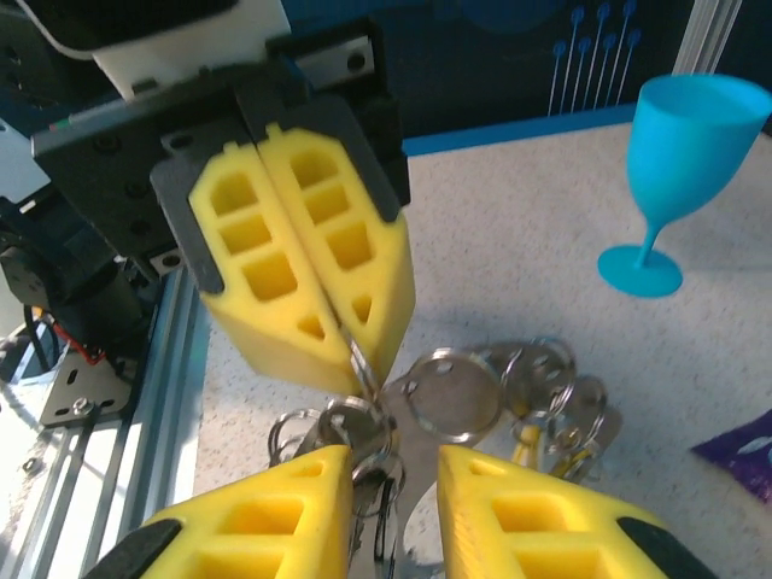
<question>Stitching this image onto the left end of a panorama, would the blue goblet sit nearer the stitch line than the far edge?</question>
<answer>yes</answer>
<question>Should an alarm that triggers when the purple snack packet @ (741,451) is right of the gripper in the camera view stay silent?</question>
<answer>no</answer>
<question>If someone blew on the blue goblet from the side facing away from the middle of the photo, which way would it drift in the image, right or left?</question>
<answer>left</answer>
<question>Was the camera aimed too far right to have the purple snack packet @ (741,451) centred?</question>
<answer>no</answer>
